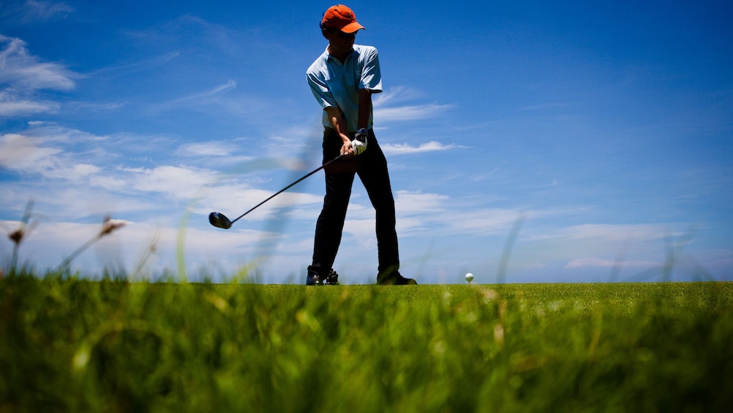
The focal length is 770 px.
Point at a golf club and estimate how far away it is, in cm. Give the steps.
Pixel: (226, 222)
Edges: (213, 225), (345, 155)
Span in the image = √((345 − 213)² + (225 − 155)²) = 149 px
Real span ≈ 91.3 cm
Depth = focal length × real span ÷ span in the image = 770 × 91.3 ÷ 149 = 471.8 cm
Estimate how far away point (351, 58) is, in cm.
512.5
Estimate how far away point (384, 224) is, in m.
5.231
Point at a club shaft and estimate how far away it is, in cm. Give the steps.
Pixel: (289, 187)
Edges: (231, 222), (344, 155)
Span in the image = √((344 − 231)² + (222 − 155)²) = 131 px
Real span ≈ 84.1 cm
Depth = focal length × real span ÷ span in the image = 770 × 84.1 ÷ 131 = 494.3 cm
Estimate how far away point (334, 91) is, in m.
5.117
